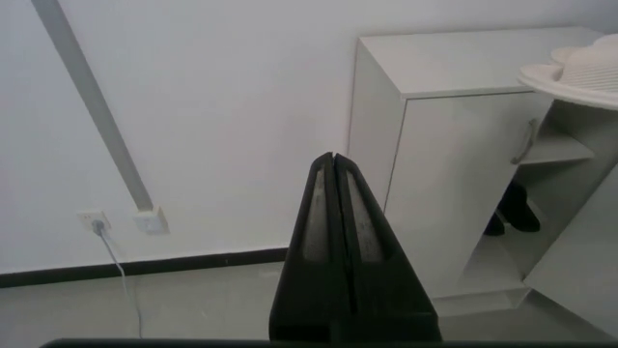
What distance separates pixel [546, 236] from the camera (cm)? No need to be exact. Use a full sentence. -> Relative to the camera, pixel [546, 236] sits at a depth of 81 cm.
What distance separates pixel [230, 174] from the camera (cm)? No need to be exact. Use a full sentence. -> Relative to the camera, pixel [230, 174] sits at a depth of 84 cm.
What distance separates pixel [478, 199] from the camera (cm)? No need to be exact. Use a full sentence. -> Relative to the camera, pixel [478, 199] sits at a depth of 60 cm.
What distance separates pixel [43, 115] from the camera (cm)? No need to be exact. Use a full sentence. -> Relative to the camera, pixel [43, 115] sits at a depth of 68 cm.
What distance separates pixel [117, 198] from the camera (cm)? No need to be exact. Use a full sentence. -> Relative to the camera, pixel [117, 198] sits at a depth of 85 cm.
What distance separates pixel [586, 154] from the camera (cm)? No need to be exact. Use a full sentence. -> Relative to the camera, pixel [586, 154] sits at a depth of 68 cm.
